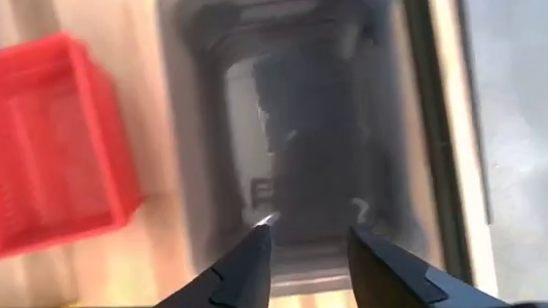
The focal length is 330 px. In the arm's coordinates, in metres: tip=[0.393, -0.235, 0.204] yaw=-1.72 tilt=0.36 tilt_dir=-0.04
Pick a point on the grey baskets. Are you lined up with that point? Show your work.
Grey baskets: at (295, 129)
Spot straight below the gripper: (300, 202)
Offset right in the picture: about -0.004 m
Offset up in the picture: about 0.068 m
Picture right, in the arm's axes = (cos(yaw), sin(yaw)) = (cos(-1.72), sin(-1.72)) = (-0.149, -0.989)
Picture up, in the arm's axes = (-sin(yaw), cos(yaw)) = (0.989, -0.149)
Move = offset right * picture right + offset up * picture up = -0.004 * (-0.149, -0.989) + 0.068 * (0.989, -0.149) = (0.068, -0.006) m
Goal = tip + move = (0.393, -0.235) + (0.068, -0.006) = (0.461, -0.241) m
Distance to move = sqrt(0.068^2 + (-0.006)^2) = 0.068 m
Lined up (within 0.02 m)? 0.068 >= 0.02, so no
